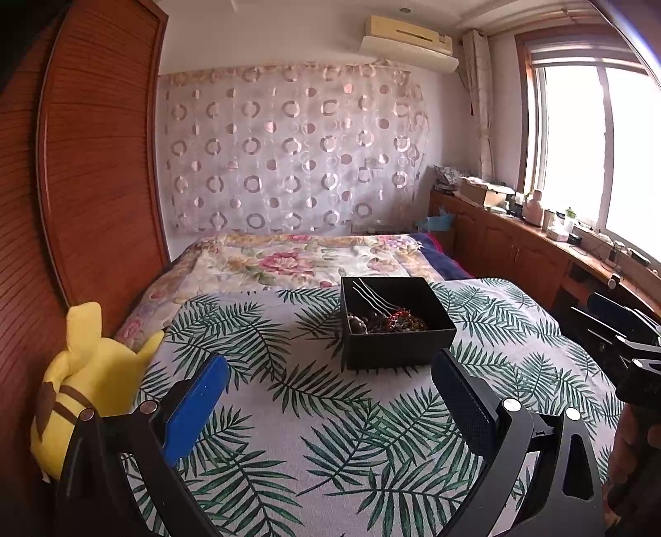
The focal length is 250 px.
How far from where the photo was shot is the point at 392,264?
1206 mm

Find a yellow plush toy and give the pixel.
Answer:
(91, 384)

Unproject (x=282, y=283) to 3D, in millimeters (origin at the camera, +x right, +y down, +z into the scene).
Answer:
(-189, 8, 1011)

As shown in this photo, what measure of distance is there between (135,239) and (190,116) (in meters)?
1.367

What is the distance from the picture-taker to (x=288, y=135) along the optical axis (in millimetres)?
1765

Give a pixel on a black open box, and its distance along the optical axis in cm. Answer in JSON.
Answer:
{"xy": [397, 345], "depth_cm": 26.6}

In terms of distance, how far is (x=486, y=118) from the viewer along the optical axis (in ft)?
4.984

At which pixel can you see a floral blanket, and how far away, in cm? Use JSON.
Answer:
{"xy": [289, 260], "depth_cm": 123.9}

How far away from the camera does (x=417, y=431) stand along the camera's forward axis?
0.208 m

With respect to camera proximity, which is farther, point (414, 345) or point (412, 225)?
point (412, 225)

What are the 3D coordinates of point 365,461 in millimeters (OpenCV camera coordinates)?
(32, 160, 184)

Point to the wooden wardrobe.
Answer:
(83, 165)

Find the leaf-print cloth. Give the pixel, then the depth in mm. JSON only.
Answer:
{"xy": [289, 413], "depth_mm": 230}

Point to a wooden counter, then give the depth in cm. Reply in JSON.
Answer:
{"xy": [537, 240], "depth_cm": 106.0}

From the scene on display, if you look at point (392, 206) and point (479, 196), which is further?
point (392, 206)

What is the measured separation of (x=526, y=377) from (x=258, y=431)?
0.334 meters

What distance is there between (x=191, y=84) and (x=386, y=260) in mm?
2071

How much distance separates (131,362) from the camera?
421 millimetres

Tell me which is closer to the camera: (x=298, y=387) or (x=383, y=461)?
(x=383, y=461)

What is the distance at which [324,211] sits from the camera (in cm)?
212.3

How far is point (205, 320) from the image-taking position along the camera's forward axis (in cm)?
35.6

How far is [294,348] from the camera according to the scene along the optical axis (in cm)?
31.6

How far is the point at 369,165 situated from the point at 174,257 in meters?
1.930
